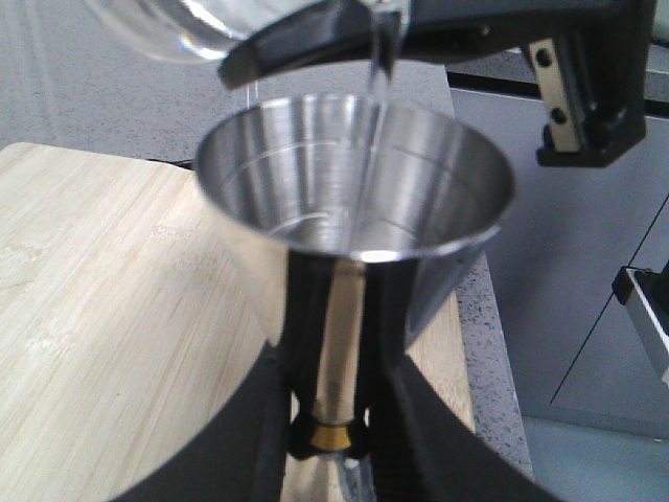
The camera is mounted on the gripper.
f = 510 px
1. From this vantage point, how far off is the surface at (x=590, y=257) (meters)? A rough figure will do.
about 0.89 m
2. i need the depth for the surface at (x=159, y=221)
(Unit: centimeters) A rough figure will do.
about 28 cm
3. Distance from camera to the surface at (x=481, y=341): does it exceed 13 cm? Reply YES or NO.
YES
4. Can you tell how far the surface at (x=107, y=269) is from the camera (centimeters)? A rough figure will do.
about 25 cm
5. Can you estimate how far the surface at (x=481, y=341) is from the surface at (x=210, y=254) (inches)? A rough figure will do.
about 6 in
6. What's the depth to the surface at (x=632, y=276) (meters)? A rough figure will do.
about 0.46 m
